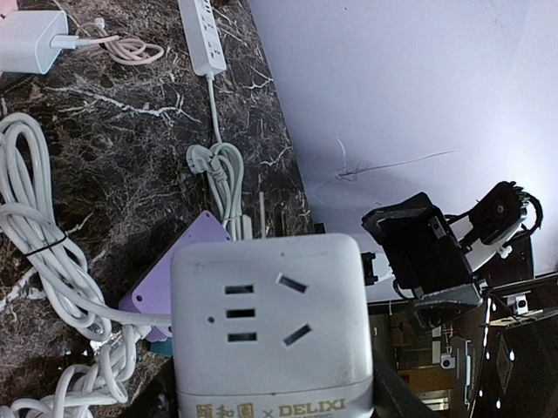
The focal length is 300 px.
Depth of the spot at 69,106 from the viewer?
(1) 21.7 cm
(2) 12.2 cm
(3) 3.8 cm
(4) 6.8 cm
1
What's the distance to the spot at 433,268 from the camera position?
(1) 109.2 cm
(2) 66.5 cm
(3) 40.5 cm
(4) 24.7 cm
4
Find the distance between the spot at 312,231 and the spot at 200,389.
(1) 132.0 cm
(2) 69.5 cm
2
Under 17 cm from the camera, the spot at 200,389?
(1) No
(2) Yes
2
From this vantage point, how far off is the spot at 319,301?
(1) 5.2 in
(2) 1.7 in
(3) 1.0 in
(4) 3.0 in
4
